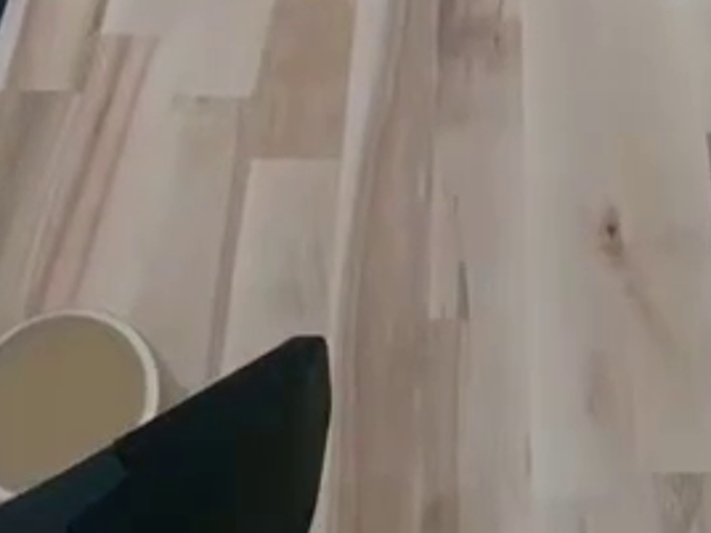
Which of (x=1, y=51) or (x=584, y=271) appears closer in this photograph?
(x=584, y=271)

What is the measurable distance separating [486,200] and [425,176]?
0.03 metres

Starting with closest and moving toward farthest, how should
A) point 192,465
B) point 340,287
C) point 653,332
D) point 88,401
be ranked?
1. point 192,465
2. point 88,401
3. point 653,332
4. point 340,287

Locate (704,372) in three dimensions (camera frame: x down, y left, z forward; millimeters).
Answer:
(46, -151, 356)

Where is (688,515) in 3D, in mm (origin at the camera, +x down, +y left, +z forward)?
(101, -134, 333)

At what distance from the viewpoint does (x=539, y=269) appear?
0.39 metres

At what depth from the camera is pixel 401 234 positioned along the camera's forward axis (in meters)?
0.40

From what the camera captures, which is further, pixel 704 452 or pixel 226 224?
pixel 226 224

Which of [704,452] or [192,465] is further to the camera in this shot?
[704,452]

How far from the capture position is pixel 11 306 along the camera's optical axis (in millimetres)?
408

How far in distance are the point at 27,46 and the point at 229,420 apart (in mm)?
436

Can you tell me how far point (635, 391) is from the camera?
0.36 m

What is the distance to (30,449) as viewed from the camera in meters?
0.27

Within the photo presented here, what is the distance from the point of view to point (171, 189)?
1.391ft

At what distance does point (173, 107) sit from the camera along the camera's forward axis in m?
0.44

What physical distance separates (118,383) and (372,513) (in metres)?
0.13

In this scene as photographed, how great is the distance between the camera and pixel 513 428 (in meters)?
0.36

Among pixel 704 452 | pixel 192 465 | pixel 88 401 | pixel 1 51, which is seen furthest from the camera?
pixel 1 51

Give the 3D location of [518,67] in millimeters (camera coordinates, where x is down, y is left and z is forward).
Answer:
(-102, -84, 432)

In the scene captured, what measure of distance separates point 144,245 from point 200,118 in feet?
0.23

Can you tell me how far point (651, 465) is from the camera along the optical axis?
0.34 meters

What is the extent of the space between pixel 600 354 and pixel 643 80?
15.0 cm

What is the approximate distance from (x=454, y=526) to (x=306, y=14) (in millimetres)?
272
